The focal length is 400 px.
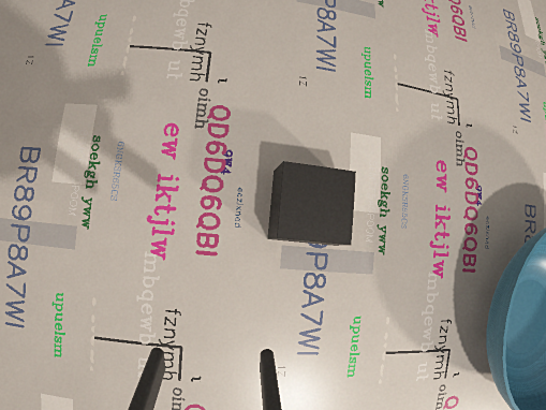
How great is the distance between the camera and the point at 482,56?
33.0 centimetres

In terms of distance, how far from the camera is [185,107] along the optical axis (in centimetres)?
27.1

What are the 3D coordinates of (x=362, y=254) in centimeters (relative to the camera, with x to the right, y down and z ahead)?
(6.5, 3.6, 28.4)

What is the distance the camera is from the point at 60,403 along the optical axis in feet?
0.758

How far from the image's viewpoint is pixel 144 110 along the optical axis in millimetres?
266

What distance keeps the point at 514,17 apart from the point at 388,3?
0.168 metres

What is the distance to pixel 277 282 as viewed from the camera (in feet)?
0.887

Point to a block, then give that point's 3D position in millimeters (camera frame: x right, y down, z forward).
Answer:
[312,204], at (25, 0, 247)

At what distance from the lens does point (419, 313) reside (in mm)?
289

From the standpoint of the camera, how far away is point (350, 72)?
299 millimetres

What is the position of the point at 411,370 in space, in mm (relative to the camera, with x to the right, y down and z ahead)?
(111, 129, 283)

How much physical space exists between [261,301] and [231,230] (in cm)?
5.3

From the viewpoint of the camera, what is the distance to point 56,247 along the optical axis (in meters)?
0.244
